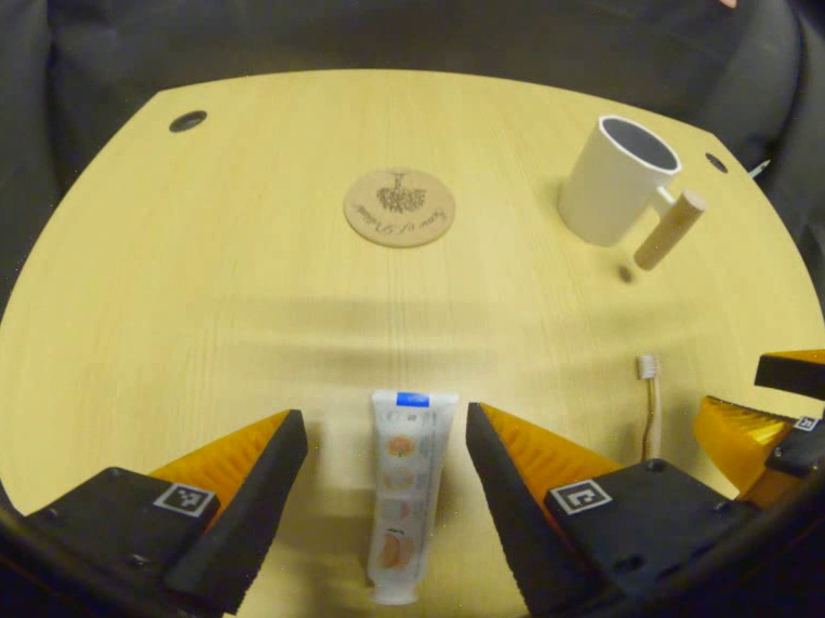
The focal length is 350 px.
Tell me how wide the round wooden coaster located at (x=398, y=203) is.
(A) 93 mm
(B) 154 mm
(A) 93 mm

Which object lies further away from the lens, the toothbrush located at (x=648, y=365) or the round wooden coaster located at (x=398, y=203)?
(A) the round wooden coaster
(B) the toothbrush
(A) the round wooden coaster

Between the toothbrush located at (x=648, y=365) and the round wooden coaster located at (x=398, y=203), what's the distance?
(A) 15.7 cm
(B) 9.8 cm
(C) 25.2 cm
(C) 25.2 cm

